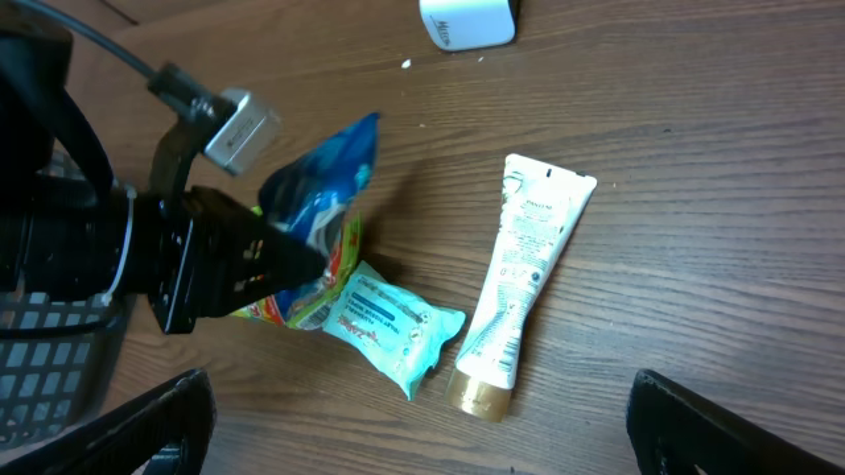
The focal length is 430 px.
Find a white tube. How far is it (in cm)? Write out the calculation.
Location: (547, 191)
Endpoints: (477, 414), (553, 166)
Apparent size = √((553 - 477)² + (414 - 166)²) = 259 px
True size ≈ 20.9 cm
Depth = focal length · true size / apparent size = 430 · 20.9 / 259 = 34.7 cm
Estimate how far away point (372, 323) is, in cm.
38.3
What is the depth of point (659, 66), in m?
0.359
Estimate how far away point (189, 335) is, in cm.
54.2
